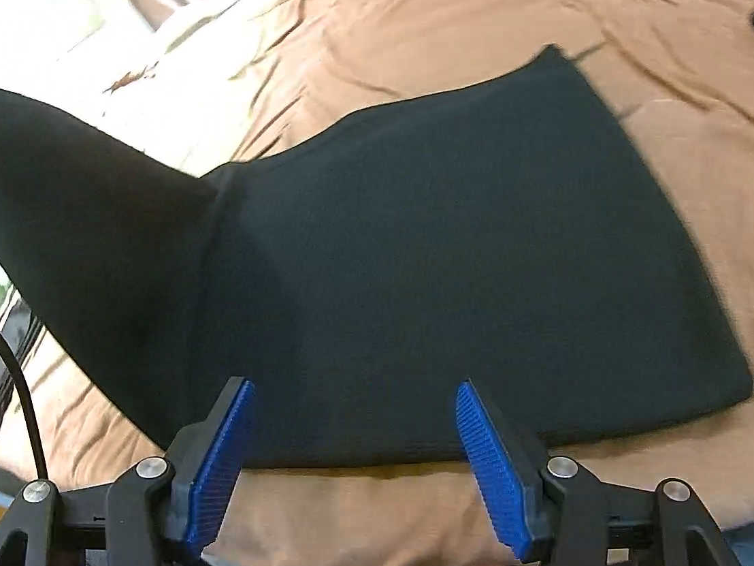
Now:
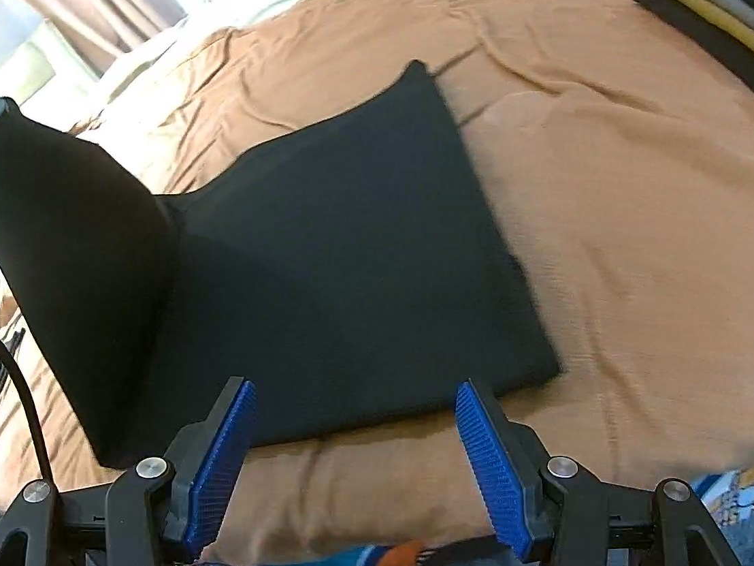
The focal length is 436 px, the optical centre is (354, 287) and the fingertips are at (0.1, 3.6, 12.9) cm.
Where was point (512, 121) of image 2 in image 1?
[664, 128]
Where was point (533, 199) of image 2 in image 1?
[697, 215]
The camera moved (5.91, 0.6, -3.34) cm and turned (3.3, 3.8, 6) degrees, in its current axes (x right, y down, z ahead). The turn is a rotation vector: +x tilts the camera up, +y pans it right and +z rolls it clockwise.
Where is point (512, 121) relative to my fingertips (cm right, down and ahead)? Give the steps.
Match in image 1: (664, 128)
Lens distortion: too large to triangulate
Depth by eye ~ 24.9 cm
Right of the camera ~ 10.0 cm
Down from the camera ~ -10.6 cm
From the fingertips = (right, down, depth) - fingertips = (10.0, -10.6, 24.9) - (0.1, 3.6, 12.9) = (9.9, -14.2, 12.0) cm
Between the fingers? no
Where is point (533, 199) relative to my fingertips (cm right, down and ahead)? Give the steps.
Match in image 1: (697, 215)
Lens distortion: too large to triangulate
Depth by eye ~ 20.7 cm
Right of the camera ~ 9.2 cm
Down from the camera ~ -4.6 cm
From the fingertips = (right, down, depth) - fingertips = (9.2, -4.6, 20.7) - (0.1, 3.6, 12.9) = (9.1, -8.2, 7.8) cm
Between the fingers? no
